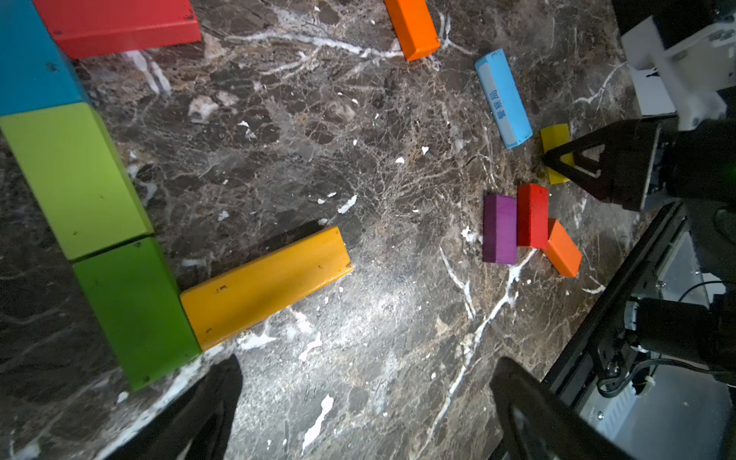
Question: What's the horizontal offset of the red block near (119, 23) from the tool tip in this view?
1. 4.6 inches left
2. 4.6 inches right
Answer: 1.

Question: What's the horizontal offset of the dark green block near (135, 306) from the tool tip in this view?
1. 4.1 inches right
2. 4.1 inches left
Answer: 2.

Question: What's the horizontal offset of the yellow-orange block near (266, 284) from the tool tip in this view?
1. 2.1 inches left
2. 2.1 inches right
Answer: 1.

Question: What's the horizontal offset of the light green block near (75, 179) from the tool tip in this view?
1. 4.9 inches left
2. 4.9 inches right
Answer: 1.

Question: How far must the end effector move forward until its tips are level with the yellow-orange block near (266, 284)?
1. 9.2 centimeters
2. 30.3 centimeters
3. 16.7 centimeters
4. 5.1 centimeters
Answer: 4.

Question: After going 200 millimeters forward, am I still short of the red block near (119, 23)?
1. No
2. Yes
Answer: 1.

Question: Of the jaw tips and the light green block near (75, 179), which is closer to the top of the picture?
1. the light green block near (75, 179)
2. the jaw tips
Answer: 1.

